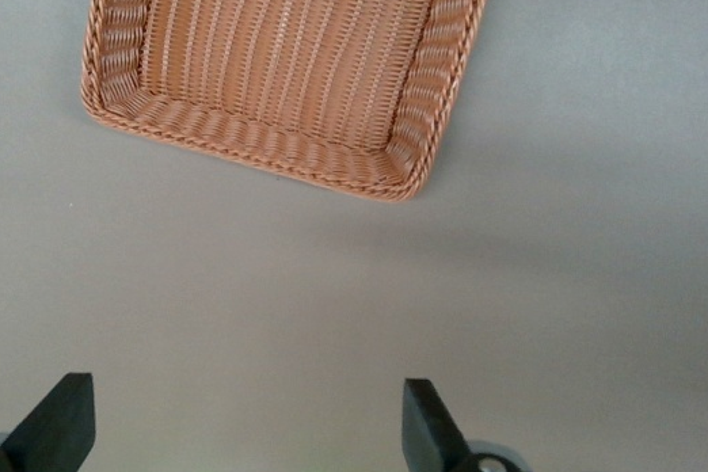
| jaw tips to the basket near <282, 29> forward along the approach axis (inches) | 15.4 |
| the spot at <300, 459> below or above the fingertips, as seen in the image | below |
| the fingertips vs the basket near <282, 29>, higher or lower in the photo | lower |
